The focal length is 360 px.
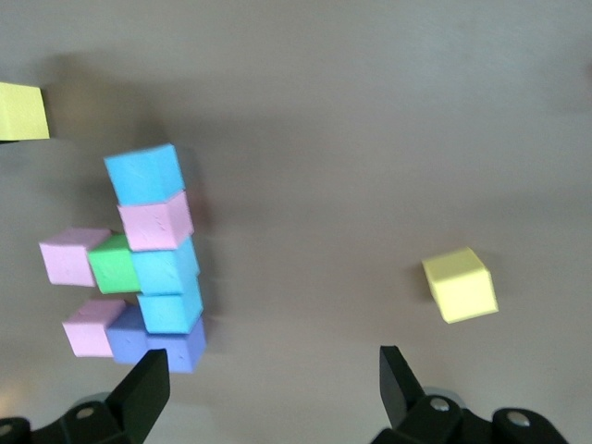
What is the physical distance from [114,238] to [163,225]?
4.74 inches

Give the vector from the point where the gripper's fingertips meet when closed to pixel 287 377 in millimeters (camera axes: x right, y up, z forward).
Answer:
(-7, -193, 419)

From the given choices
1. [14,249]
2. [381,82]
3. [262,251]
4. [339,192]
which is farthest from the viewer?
[14,249]

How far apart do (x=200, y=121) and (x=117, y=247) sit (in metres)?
0.20

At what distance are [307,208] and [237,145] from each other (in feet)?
0.40

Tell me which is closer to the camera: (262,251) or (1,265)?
(262,251)

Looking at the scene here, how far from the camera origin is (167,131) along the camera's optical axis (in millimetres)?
458

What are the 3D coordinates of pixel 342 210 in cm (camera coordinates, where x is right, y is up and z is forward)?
(5.8, 1.7, 47.0)

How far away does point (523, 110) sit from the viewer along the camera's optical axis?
0.40 meters

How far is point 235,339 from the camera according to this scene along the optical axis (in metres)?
0.57

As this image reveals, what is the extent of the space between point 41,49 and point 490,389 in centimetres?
78.3

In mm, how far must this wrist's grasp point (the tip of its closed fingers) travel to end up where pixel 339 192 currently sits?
321

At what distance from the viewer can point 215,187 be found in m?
0.48

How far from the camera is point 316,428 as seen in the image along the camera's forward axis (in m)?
0.62

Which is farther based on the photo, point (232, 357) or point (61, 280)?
point (232, 357)

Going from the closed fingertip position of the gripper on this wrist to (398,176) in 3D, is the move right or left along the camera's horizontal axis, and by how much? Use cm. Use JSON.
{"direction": "right", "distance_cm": 13.5}

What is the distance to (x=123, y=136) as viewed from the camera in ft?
1.53

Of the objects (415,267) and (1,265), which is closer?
(415,267)

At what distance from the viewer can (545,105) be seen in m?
0.40

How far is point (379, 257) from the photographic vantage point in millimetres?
488

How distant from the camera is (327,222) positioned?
479 millimetres

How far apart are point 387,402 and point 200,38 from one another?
1.393 feet

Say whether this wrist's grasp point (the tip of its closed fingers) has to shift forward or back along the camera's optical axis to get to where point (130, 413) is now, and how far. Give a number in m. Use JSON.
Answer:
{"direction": "back", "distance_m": 0.048}

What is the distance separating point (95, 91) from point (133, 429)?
45.3 centimetres

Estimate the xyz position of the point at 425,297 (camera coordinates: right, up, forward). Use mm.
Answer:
(179, -104, 502)

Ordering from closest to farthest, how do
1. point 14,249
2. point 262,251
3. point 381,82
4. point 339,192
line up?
1. point 381,82
2. point 339,192
3. point 262,251
4. point 14,249

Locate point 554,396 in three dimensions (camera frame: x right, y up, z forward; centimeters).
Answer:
(38.9, -26.3, 53.9)
